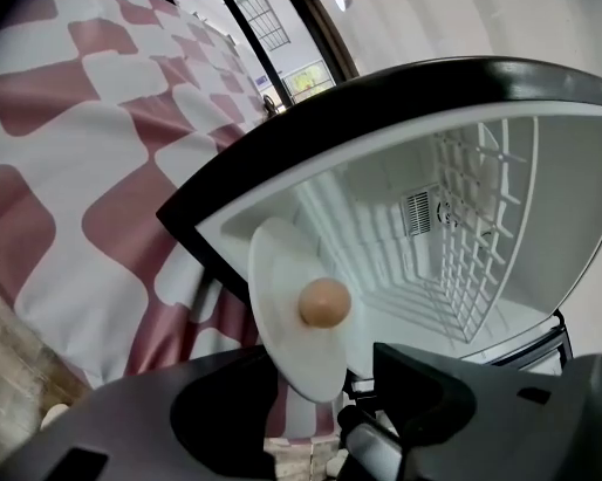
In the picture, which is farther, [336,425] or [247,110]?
[247,110]

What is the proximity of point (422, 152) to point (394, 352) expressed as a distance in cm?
28.0

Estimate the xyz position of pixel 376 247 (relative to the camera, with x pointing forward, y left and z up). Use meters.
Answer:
(0.329, -0.149, -0.012)

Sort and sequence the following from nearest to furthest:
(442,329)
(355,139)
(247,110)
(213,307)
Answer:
(355,139) < (213,307) < (442,329) < (247,110)

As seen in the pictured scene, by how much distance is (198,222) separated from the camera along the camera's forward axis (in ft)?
0.314

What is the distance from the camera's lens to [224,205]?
87 mm

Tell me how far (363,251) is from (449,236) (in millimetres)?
161

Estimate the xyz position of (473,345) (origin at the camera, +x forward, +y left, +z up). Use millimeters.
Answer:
(187, -299, -180)

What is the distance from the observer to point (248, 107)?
33.1cm

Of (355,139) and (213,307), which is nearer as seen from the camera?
(355,139)

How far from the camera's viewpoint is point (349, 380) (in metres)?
0.262

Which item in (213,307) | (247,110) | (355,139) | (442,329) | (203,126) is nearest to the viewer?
(355,139)

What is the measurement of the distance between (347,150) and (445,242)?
28.7 cm

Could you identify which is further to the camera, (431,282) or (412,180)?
(431,282)

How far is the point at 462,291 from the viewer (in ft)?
0.685

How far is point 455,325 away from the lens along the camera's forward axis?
232 millimetres

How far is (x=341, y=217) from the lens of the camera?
0.993 feet

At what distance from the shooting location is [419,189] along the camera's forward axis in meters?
0.251

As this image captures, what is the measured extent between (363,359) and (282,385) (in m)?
0.191

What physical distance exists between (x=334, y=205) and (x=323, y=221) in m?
0.037

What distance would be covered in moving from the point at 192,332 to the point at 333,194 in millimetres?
257

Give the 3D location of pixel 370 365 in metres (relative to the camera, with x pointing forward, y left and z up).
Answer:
(0.267, -0.127, -0.238)

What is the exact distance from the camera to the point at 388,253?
0.334 m
